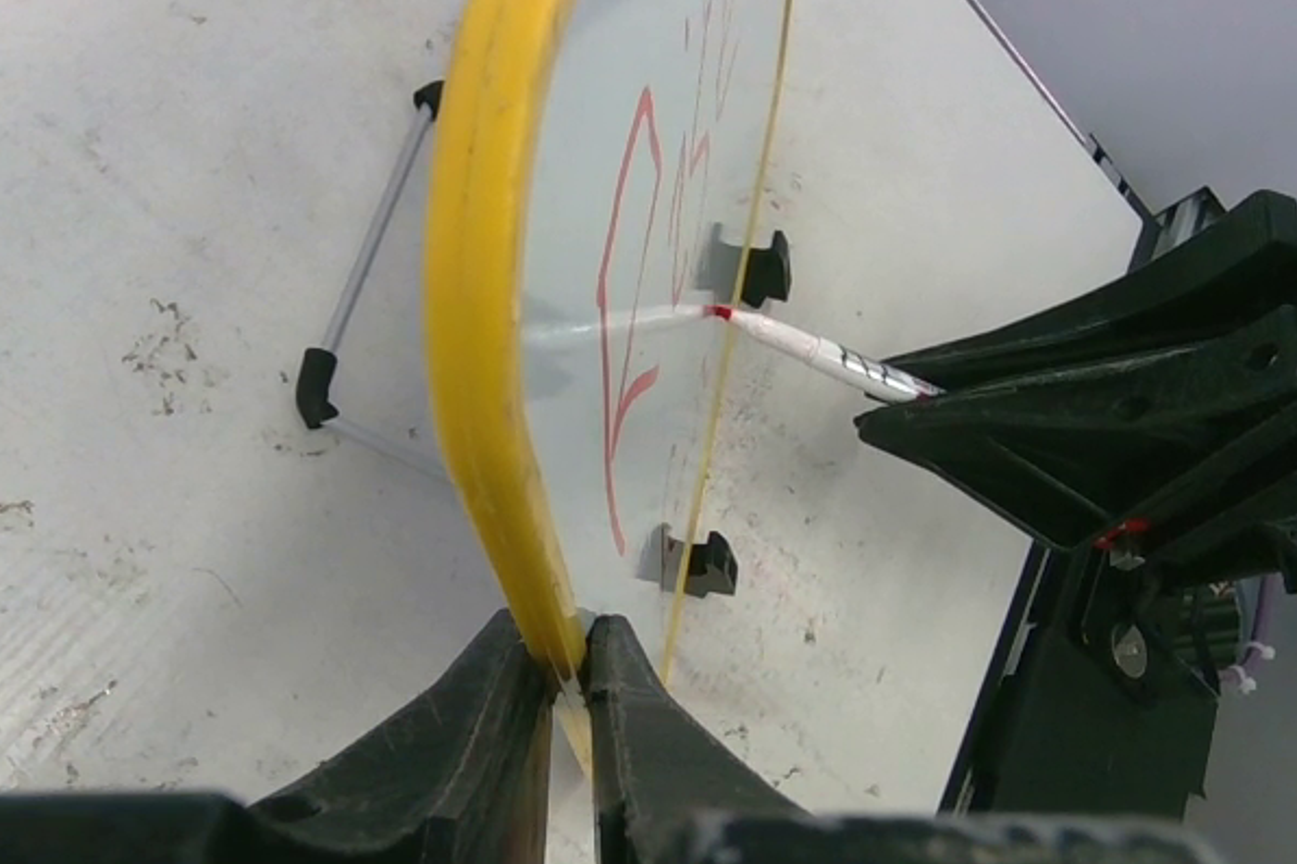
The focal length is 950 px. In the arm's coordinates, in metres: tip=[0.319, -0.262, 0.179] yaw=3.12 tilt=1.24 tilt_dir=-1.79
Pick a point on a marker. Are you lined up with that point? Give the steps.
Marker: at (817, 351)
Where the gripper would land, going straight down: (308, 720)
Gap right in the picture: about 0.121 m
Gap up in the picture: about 0.113 m
Picture right, in the arm's axes = (cos(yaw), sin(yaw)) = (cos(3.12), sin(3.12)) = (-1.000, 0.022)
Picture up, in the arm's axes = (-sin(yaw), cos(yaw)) = (-0.022, -1.000)
Move = gap right * picture right + gap up * picture up = 0.121 * (-1.000, 0.022) + 0.113 * (-0.022, -1.000) = (-0.123, -0.110) m
Target = tip + move = (0.319, -0.262) + (-0.123, -0.110) = (0.196, -0.372) m
Length of the move = sqrt((-0.123)^2 + (-0.110)^2) = 0.165 m
Lined up (within 0.02 m)? 0.165 >= 0.02, so no
